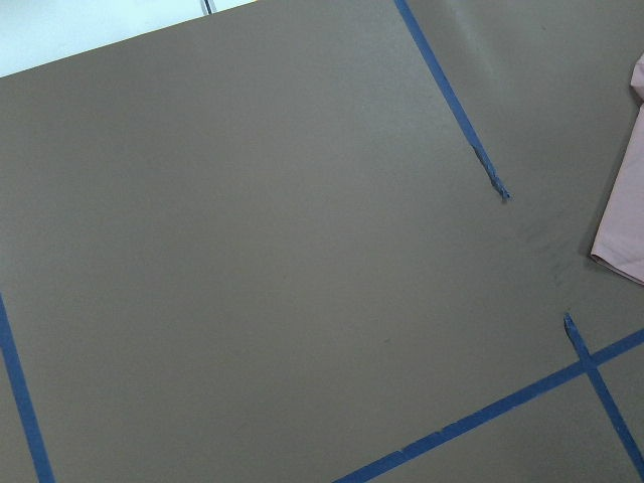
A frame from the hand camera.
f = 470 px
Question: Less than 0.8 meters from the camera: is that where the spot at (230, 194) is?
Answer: Yep.

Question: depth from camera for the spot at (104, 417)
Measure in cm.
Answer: The spot at (104, 417) sits about 33.4 centimeters away.

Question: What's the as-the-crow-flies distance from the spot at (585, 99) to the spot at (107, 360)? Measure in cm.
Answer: About 46.7 centimeters.

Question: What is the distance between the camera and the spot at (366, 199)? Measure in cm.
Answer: Looks like 39.0 centimeters.

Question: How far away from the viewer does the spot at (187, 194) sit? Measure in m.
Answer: Approximately 0.377 meters.

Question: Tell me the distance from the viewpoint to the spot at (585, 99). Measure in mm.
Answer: 433 millimeters from the camera.

